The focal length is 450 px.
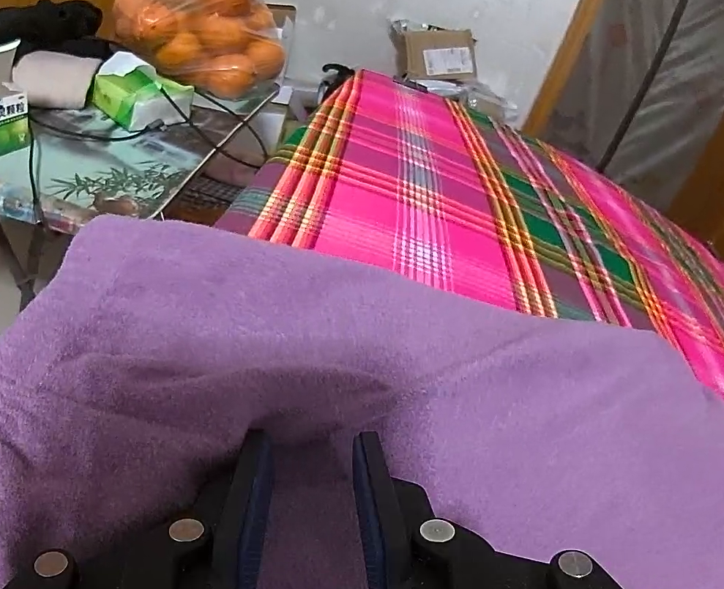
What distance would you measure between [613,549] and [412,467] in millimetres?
90

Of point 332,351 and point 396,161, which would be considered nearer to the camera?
point 332,351

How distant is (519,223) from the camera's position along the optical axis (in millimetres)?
319

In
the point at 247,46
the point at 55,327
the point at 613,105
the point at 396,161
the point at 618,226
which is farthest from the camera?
the point at 613,105

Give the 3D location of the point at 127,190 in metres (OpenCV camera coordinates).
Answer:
(-0.237, -0.111, 0.410)

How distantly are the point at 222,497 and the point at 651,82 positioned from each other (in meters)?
1.940

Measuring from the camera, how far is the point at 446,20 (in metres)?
1.169

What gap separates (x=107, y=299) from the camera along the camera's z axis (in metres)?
0.128

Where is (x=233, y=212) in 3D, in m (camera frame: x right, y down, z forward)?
(-0.063, -0.042, 0.215)

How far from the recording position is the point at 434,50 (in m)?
1.111

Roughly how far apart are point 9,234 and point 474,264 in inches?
28.75

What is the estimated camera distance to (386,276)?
0.603 feet

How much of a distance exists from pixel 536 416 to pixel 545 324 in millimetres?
53

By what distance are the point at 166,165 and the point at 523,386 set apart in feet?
1.474

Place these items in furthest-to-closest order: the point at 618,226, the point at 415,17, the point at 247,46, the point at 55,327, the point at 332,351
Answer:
the point at 415,17, the point at 247,46, the point at 618,226, the point at 332,351, the point at 55,327

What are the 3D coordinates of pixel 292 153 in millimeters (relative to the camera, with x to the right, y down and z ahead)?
(-44, -93, 283)

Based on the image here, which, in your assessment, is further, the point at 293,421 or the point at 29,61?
the point at 29,61

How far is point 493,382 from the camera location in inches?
6.52

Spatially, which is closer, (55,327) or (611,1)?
(55,327)

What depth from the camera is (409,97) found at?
51.0 cm

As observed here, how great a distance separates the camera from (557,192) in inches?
16.67

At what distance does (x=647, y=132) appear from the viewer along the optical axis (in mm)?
1482

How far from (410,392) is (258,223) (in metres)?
0.115
